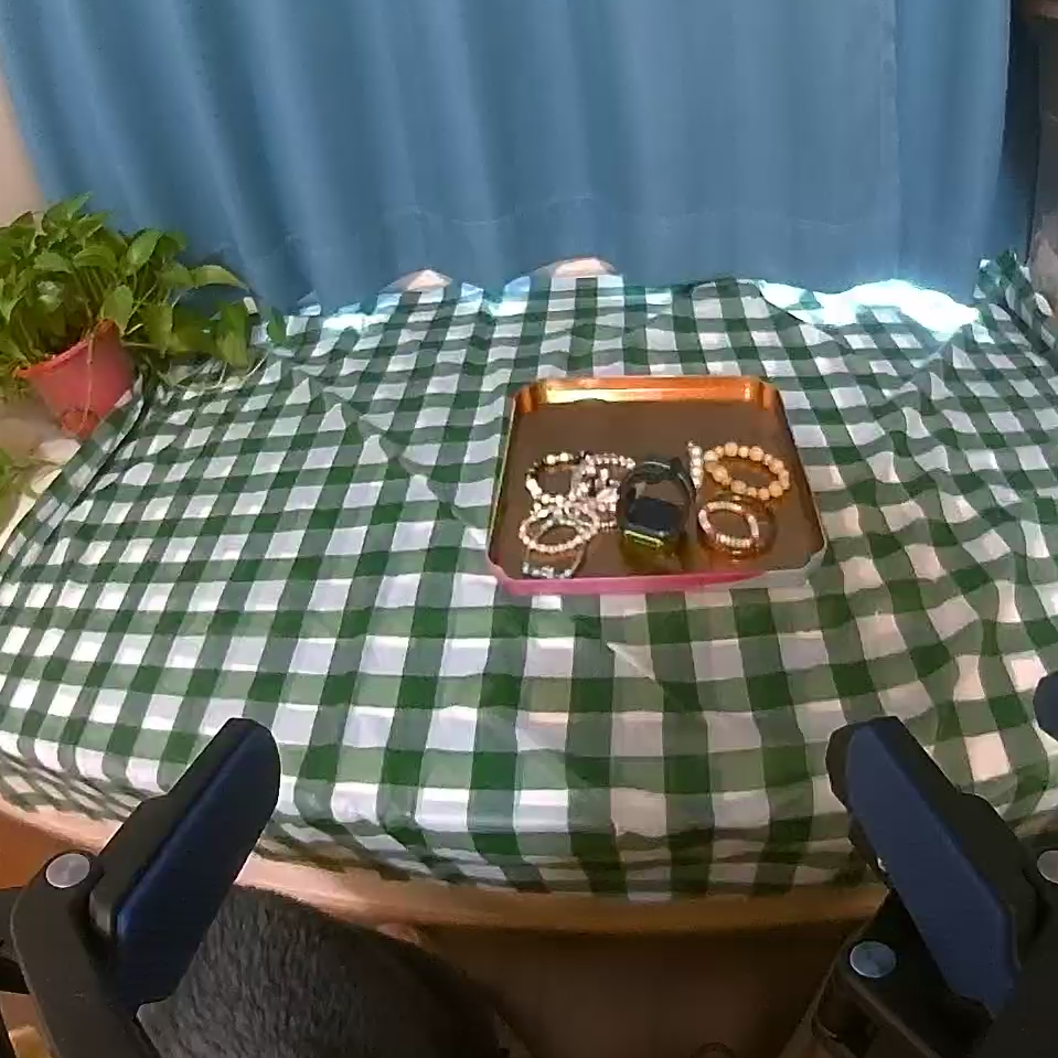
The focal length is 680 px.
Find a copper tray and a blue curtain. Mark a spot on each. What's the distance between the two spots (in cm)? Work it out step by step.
Copper tray: at (645, 396), depth ≈ 64.2 cm
Blue curtain: at (491, 32), depth ≈ 59.0 cm
Gap in the image plane ≈ 43.6 cm
Depth gap = 64.2 − 59.0 = 5.2 cm
Distance = √(gap in the image plane² + depth gap²) = √(43.6² + 5.2²) = 43.9 cm
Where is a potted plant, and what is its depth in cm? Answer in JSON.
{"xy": [72, 330], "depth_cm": 62.2}
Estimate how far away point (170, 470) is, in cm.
64.5
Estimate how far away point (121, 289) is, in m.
0.568
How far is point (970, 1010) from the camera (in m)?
0.063
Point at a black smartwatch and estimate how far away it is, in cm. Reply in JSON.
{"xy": [653, 514], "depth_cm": 51.0}
